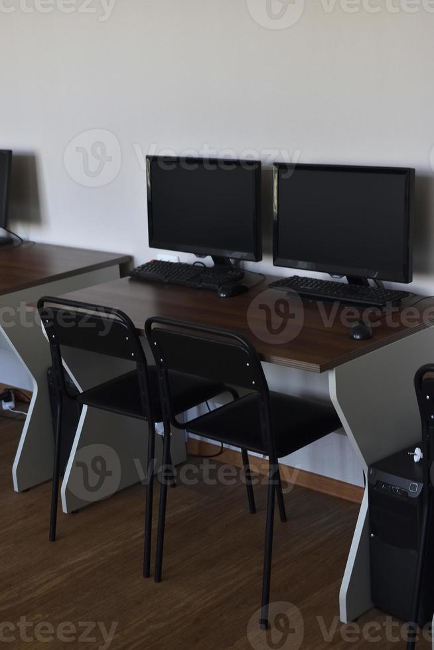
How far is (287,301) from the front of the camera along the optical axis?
2777 millimetres

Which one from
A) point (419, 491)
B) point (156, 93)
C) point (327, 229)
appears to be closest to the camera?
point (419, 491)

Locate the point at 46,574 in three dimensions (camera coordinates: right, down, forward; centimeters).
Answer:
(-53, 78, 268)

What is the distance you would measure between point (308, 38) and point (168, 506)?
5.47ft

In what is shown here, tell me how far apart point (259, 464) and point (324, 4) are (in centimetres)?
167

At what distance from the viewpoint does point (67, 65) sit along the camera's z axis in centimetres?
352

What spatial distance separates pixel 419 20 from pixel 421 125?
30cm

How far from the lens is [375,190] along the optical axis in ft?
8.44

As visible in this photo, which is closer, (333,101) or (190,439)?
(333,101)

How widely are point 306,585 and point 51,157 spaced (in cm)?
213

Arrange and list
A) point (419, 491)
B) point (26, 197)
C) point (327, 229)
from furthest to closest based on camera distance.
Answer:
point (26, 197) → point (327, 229) → point (419, 491)

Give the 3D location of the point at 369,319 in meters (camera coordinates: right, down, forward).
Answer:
(0.45, -0.02, 2.54)

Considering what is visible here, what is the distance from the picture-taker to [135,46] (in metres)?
3.27

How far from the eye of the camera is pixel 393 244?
2.57 metres

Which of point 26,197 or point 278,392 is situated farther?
point 26,197

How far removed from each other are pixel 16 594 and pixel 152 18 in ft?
6.78

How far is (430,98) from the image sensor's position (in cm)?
255

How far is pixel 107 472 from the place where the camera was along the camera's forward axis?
3.18m

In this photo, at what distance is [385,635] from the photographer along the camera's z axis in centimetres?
233

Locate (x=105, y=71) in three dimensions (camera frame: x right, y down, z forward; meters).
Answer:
(-0.44, -1.00, 3.40)

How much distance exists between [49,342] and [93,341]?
0.85ft

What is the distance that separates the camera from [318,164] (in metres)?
2.72
